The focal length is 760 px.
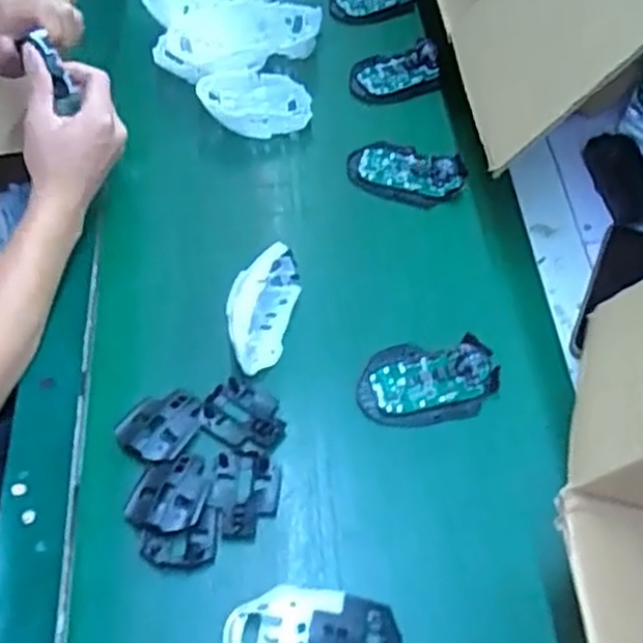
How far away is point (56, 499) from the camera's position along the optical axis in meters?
0.57

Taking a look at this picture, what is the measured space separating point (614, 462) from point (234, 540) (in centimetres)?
27.4

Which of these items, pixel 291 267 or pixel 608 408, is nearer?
pixel 608 408

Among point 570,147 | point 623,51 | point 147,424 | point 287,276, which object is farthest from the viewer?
point 570,147

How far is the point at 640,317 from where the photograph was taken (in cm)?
51.9

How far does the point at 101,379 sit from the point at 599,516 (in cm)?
39.8

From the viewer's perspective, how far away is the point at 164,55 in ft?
2.67

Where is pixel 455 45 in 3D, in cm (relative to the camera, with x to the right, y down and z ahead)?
(12.1, -24.8, 68.6)

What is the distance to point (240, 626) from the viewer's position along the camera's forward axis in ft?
1.67

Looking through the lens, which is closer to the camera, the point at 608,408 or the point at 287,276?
the point at 608,408

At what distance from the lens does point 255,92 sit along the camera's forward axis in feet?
2.64

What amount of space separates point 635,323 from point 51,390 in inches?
17.87

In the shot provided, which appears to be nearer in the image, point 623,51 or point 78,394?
point 623,51

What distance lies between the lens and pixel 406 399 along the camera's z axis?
611 mm

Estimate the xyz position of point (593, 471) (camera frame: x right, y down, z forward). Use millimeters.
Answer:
(159, 88, 434)

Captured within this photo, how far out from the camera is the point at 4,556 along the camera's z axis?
539 mm

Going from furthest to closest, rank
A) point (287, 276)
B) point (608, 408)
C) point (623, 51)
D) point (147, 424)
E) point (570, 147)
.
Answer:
point (570, 147) > point (287, 276) > point (147, 424) > point (623, 51) > point (608, 408)

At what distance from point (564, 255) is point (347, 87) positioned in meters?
0.30

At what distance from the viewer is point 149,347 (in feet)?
2.10

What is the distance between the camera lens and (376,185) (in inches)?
29.47

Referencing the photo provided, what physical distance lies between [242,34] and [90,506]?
19.55 inches

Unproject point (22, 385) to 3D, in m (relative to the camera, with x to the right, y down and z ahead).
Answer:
(-0.244, 0.053, 0.629)

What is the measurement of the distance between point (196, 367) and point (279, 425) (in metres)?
0.09
